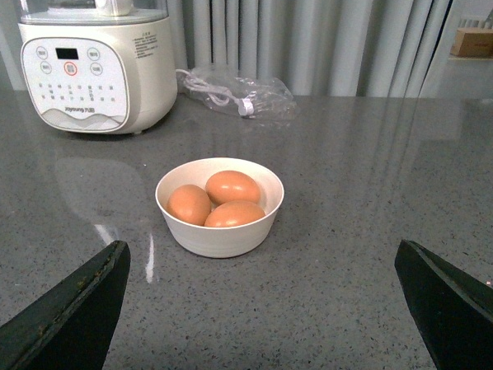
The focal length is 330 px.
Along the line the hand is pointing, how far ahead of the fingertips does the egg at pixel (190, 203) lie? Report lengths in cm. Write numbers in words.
seventeen centimetres
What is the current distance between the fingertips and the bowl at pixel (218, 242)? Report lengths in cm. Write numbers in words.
eighteen centimetres
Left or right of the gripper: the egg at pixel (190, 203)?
left
